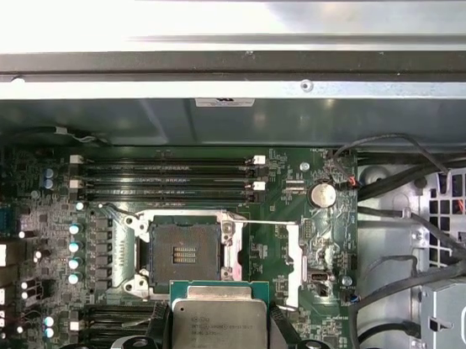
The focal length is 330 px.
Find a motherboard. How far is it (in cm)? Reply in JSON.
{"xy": [111, 223], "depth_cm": 28.4}
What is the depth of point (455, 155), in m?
0.264
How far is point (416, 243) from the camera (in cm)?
28.8
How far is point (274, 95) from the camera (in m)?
0.132
